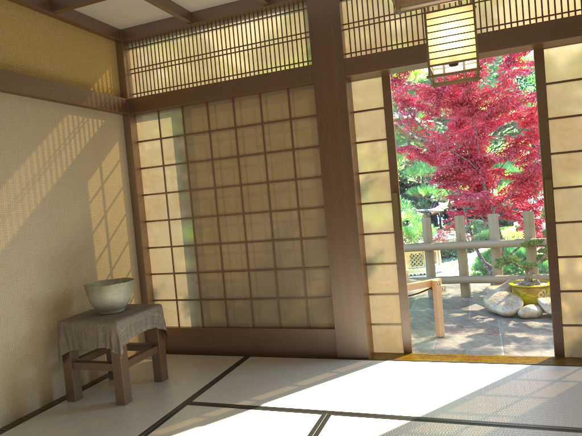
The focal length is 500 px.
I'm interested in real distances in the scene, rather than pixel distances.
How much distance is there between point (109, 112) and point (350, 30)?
7.20 ft

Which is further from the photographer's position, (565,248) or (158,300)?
(158,300)

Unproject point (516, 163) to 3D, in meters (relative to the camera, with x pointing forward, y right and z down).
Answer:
(6.89, 3.08, -0.74)

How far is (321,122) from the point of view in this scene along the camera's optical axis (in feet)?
13.1

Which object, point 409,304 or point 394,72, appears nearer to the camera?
point 394,72

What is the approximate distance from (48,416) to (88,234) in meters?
1.42

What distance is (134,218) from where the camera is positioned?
4.68m

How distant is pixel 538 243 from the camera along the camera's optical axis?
5478 mm

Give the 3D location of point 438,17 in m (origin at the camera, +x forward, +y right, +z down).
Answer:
(2.28, 0.67, -0.91)

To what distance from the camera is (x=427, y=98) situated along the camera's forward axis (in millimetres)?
6394

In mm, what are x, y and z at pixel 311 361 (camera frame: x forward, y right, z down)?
(4030, 161, 1152)

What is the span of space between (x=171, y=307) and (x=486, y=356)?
2753mm

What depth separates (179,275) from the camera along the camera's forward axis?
466 centimetres

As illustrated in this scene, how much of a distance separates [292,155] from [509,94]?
3326 mm

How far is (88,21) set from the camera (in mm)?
4220

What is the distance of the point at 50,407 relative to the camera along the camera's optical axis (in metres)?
3.54

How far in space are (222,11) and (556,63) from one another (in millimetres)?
2622

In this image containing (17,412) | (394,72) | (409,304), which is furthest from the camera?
(409,304)

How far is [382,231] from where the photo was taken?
4.09 m

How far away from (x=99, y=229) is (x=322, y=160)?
77.5 inches

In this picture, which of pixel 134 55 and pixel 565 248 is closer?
pixel 565 248

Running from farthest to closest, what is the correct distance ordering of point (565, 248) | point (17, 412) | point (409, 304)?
point (409, 304) → point (565, 248) → point (17, 412)

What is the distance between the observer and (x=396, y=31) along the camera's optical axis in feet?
12.6
